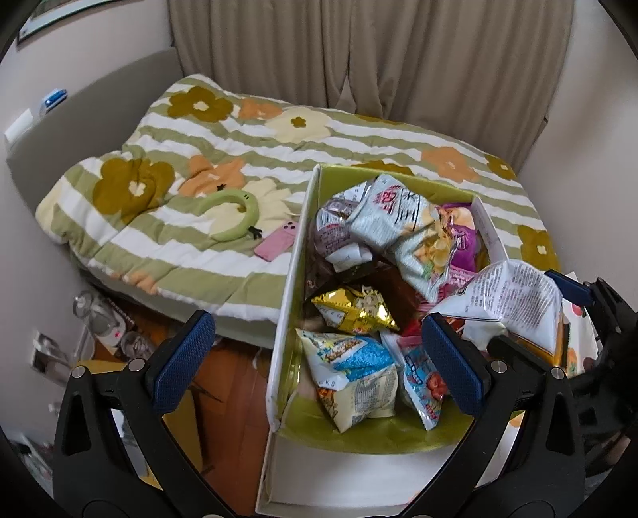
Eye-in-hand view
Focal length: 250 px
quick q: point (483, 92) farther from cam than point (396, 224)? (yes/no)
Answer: yes
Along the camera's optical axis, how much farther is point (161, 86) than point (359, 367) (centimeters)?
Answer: 55.7
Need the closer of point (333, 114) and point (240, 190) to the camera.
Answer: point (240, 190)
